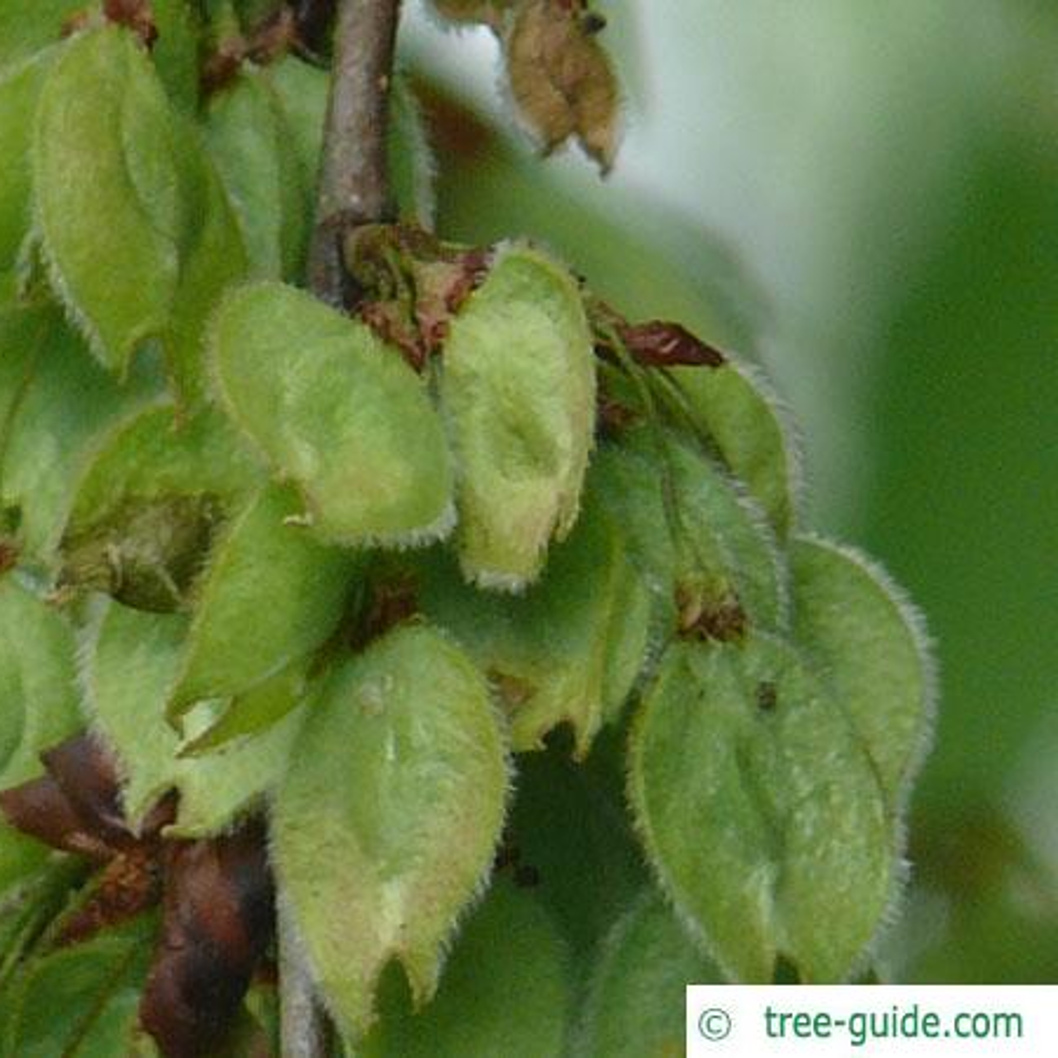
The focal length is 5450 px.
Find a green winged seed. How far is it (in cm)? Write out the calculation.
Position in the image: (389, 814)
Endpoints: (351, 1035), (422, 626)
Apparent span = sqrt((422 - 351)**2 + (1035 - 626)**2) = 415 px
True span ~ 1.6 cm
Distance from the camera = focal length * true span / apparent span = 5450 * 1.6 / 415 = 21.0 cm
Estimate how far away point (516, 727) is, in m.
0.213
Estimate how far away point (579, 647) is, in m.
0.214
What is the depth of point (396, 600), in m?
0.212
